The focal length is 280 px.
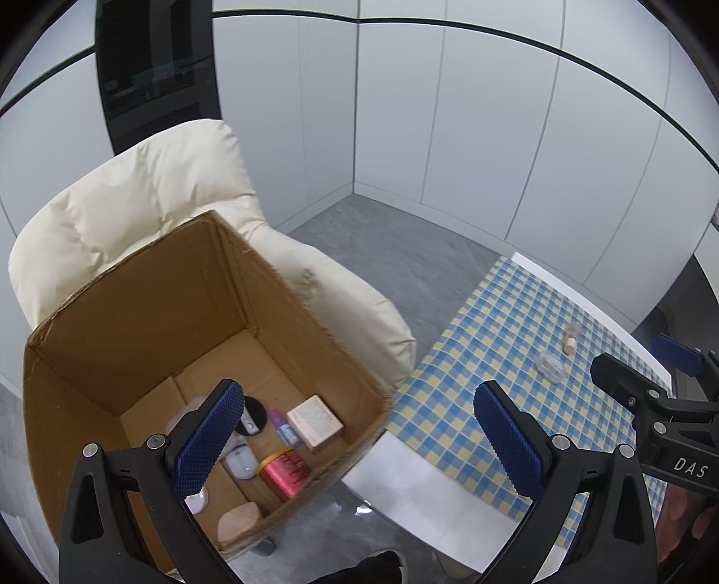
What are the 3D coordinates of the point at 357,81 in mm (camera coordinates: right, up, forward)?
(1, 1096, 1028)

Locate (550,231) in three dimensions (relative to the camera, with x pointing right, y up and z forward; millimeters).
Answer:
(862, 324, 982)

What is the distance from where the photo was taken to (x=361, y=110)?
3.757 feet

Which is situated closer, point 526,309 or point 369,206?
point 526,309

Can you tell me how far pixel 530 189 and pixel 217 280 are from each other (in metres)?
1.193

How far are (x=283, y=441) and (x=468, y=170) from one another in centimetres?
122.9

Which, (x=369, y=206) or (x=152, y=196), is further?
(x=369, y=206)

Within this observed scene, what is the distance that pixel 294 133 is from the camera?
96.8 cm

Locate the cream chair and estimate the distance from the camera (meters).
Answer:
(135, 188), 0.323 meters

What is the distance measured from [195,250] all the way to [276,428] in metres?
0.238

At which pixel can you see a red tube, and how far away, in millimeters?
(287,471), 245 millimeters

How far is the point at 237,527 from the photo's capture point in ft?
0.644

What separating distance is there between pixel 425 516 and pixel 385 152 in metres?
1.435

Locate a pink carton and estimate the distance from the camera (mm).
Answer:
[314, 422], 287 mm

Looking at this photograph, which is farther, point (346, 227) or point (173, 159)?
point (346, 227)

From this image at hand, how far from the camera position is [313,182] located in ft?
4.051

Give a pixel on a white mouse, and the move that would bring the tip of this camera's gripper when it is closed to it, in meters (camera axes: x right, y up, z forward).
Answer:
[240,460], offset (-0.142, -0.155, 0.144)

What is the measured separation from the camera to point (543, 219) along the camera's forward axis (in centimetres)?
97.5

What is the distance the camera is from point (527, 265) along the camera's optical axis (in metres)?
0.494

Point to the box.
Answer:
[72, 323]

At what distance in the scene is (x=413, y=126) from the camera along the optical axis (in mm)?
1063

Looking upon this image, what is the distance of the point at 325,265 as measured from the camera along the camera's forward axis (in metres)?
0.357
